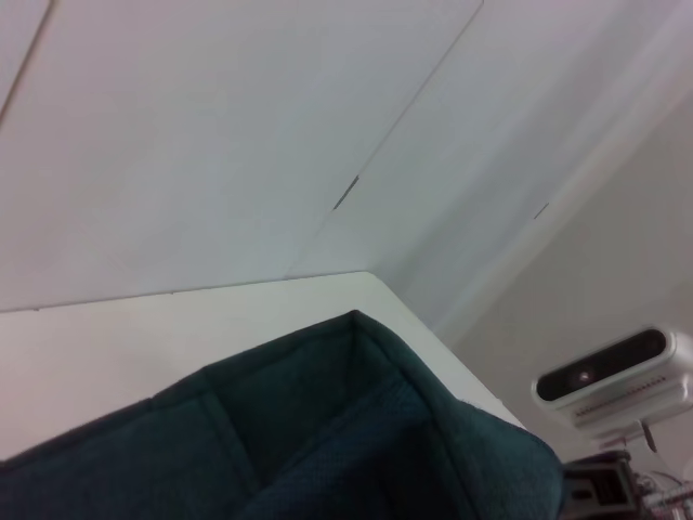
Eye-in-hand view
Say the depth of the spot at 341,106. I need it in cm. 56cm
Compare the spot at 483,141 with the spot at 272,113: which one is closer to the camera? The spot at 272,113
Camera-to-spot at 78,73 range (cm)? 36cm
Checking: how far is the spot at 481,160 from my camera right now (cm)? 88cm
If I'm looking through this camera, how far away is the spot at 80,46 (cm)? 35cm
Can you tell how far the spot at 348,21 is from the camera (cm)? 48cm
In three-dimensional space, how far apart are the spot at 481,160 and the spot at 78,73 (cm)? 62cm
